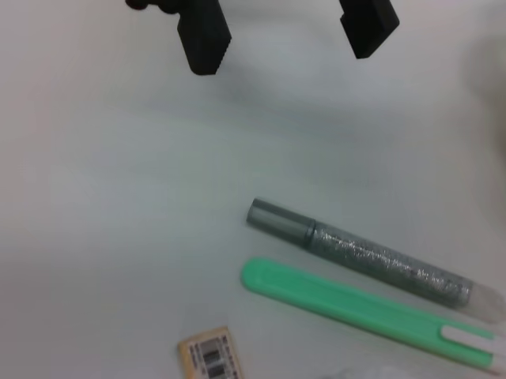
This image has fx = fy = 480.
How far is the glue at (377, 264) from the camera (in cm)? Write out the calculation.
True size: about 1.6 cm
Edges: (372, 277), (384, 246)
Size in pixels = sqrt((384 - 372)^2 + (277 - 246)^2) = 33 px
Distance = focal length * true size / size in pixels = 480 * 1.6 / 33 = 23.3 cm
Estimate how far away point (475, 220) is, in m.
0.265
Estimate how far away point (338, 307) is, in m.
0.220
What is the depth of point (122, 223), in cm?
23.4
